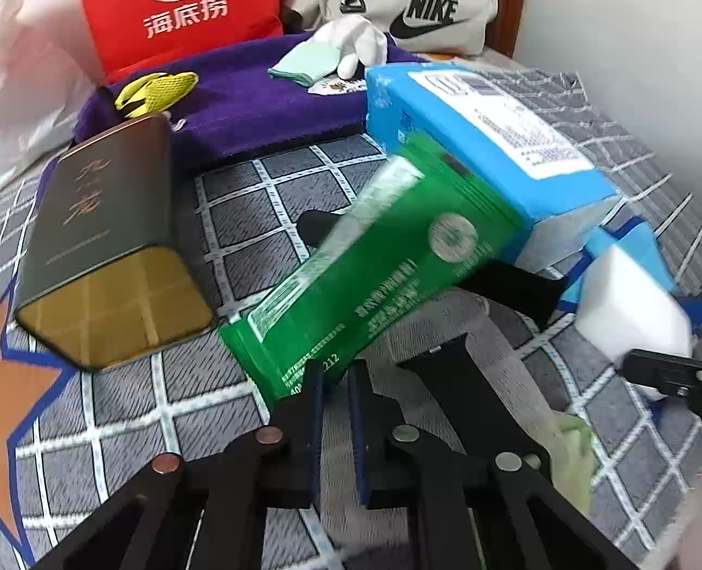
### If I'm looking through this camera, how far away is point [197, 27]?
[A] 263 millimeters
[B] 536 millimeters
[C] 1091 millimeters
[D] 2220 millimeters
A

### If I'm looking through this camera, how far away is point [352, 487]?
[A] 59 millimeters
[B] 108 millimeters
B

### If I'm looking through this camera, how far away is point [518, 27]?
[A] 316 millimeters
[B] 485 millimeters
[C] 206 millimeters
B

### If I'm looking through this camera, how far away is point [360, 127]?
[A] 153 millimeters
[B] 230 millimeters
B

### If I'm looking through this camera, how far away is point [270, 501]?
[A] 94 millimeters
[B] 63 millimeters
B

